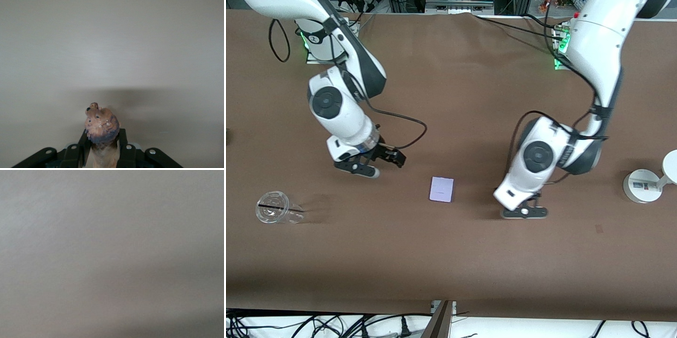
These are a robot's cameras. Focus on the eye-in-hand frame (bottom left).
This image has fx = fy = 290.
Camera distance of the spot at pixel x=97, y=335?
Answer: 0.283 m, roughly.
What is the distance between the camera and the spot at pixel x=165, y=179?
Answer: Close to 0.272 m.
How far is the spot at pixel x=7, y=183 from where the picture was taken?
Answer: The depth is 0.274 m.
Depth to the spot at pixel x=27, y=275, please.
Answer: 0.280 m or so.
